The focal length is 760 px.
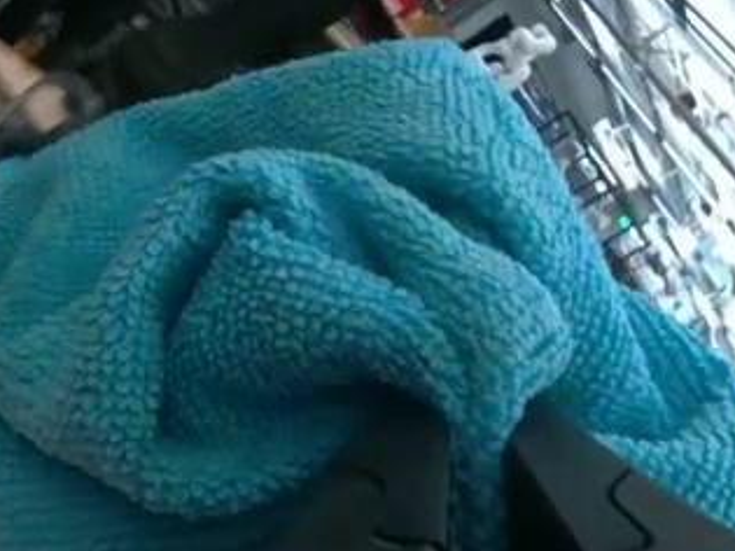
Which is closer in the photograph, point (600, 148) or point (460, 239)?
point (460, 239)

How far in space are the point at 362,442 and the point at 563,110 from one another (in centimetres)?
543.5

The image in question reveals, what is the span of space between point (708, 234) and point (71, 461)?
5372 mm

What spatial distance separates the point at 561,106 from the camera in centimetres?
521.4

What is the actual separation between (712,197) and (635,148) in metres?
0.612

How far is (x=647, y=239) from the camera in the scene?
5.127 meters

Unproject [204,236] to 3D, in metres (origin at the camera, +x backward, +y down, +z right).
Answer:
(-0.099, -0.005, -0.021)

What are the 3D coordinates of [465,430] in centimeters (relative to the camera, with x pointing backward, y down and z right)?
(-8.5, 1.8, 1.1)

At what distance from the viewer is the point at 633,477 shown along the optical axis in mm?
72

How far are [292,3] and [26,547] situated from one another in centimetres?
43.8

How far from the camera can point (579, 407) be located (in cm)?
9.9

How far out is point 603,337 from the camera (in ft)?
0.329

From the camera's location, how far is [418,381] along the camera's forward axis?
87 mm

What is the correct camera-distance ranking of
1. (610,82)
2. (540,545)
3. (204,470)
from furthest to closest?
(610,82) → (204,470) → (540,545)

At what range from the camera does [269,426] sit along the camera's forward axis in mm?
95

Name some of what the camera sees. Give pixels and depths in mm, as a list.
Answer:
- blue towel (486, 346): 87 mm

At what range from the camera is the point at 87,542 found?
0.322 ft

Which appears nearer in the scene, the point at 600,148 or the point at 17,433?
the point at 17,433
